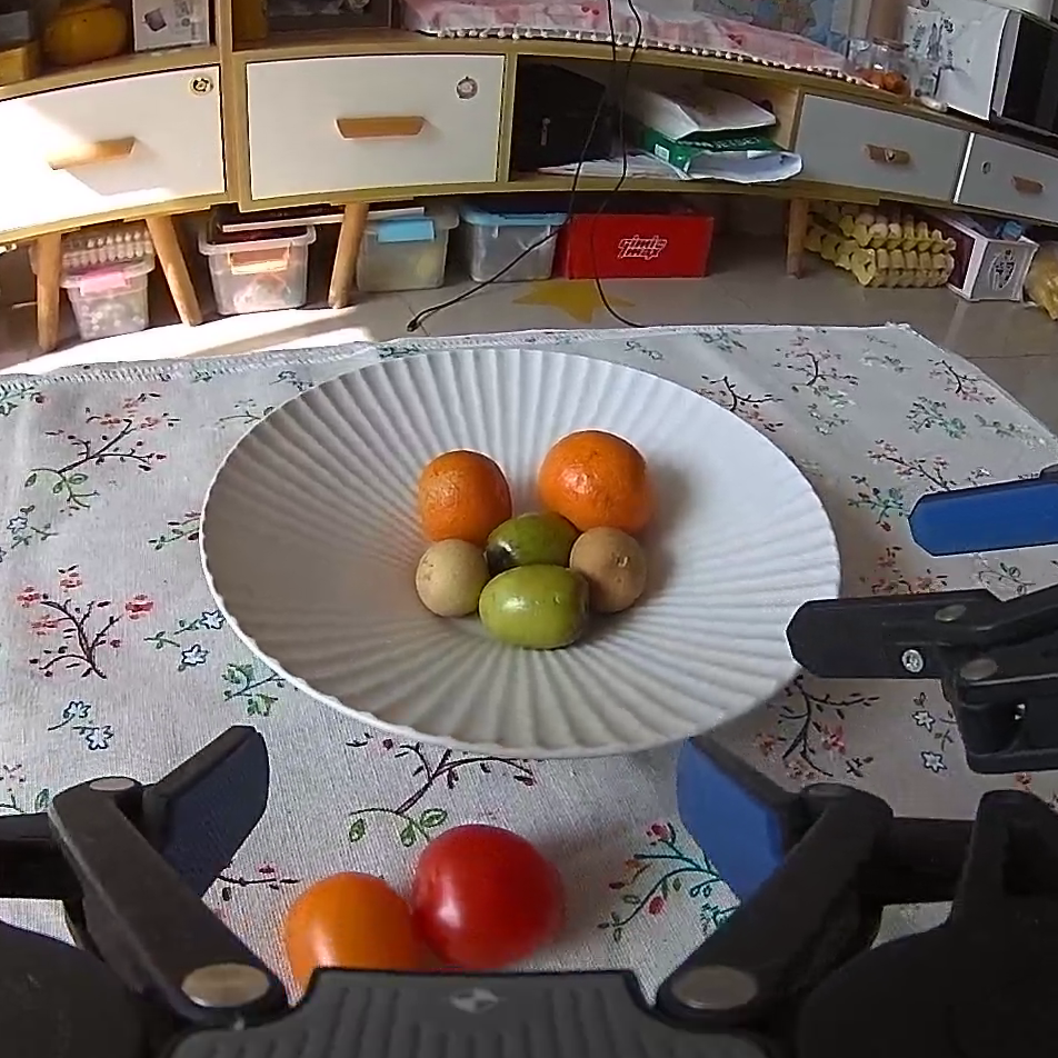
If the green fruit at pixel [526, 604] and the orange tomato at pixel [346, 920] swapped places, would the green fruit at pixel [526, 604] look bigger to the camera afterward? Yes
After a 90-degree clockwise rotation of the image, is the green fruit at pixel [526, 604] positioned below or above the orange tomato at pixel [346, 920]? Below
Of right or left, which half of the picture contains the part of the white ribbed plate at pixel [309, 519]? Left
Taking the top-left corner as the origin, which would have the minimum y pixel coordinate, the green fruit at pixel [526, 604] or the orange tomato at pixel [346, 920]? The green fruit
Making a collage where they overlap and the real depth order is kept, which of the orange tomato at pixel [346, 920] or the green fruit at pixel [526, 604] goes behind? The green fruit
